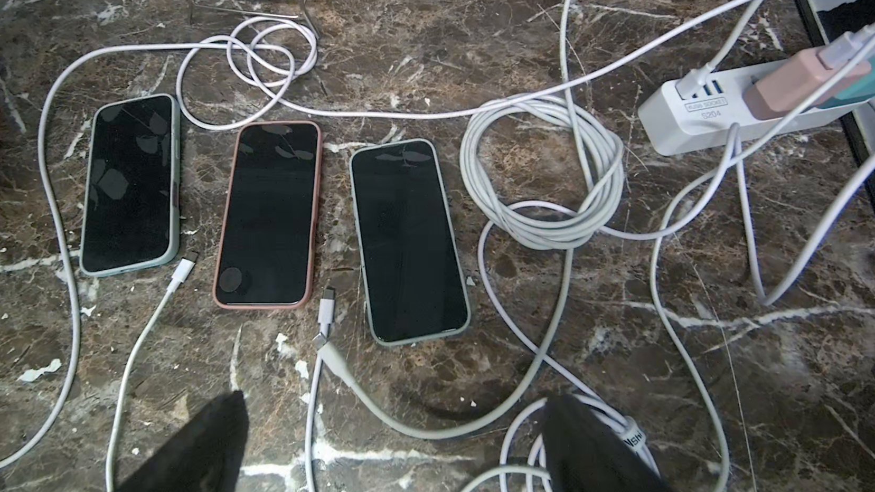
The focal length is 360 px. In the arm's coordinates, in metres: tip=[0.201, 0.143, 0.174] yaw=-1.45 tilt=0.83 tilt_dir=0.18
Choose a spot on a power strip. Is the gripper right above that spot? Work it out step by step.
Power strip: at (688, 124)
Where the gripper would land: (407, 371)
Offset right in the picture: about 0.220 m
Offset up in the picture: about 0.166 m
Picture right, in the arm's axes = (cos(yaw), sin(yaw)) = (cos(-1.45), sin(-1.45)) = (0.121, -0.993)
Picture up, in the arm's axes = (-sin(yaw), cos(yaw)) = (0.993, 0.121)
Move = offset right * picture right + offset up * picture up = 0.220 * (0.121, -0.993) + 0.166 * (0.993, 0.121) = (0.191, -0.198) m
Target = tip + move = (0.201, 0.143) + (0.191, -0.198) = (0.392, -0.055) m
Distance to move = sqrt(0.191^2 + (-0.198)^2) = 0.275 m
Lined up (within 0.02 m)? 0.275 >= 0.02, so no
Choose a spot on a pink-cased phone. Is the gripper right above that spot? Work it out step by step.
Pink-cased phone: at (237, 307)
Where the gripper would land: (407, 371)
Offset right in the picture: about -0.125 m
Offset up in the picture: about 0.040 m
Picture right, in the arm's axes = (cos(yaw), sin(yaw)) = (cos(-1.45), sin(-1.45)) = (0.121, -0.993)
Picture up, in the arm's axes = (-sin(yaw), cos(yaw)) = (0.993, 0.121)
Move = offset right * picture right + offset up * picture up = -0.125 * (0.121, -0.993) + 0.040 * (0.993, 0.121) = (0.025, 0.129) m
Target = tip + move = (0.201, 0.143) + (0.025, 0.129) = (0.226, 0.272) m
Distance to move = sqrt(0.025^2 + 0.129^2) = 0.131 m
Lined up (within 0.02 m)? 0.131 >= 0.02, so no
